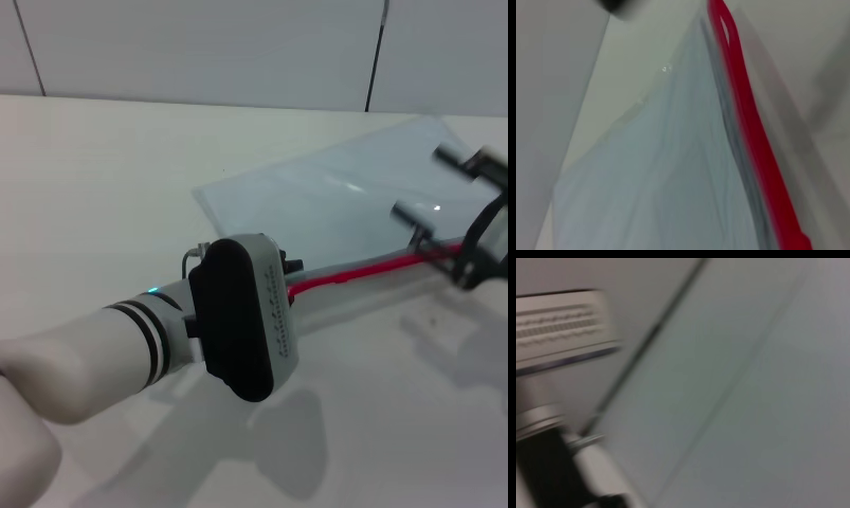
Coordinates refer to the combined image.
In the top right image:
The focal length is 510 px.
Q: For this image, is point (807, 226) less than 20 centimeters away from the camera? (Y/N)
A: N
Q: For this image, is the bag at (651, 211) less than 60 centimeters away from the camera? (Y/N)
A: Y
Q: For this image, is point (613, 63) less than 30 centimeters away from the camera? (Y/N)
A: N
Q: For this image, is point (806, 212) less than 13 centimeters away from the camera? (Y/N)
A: N
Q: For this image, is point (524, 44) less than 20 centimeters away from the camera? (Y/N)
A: N
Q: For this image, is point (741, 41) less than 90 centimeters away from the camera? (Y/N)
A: Y
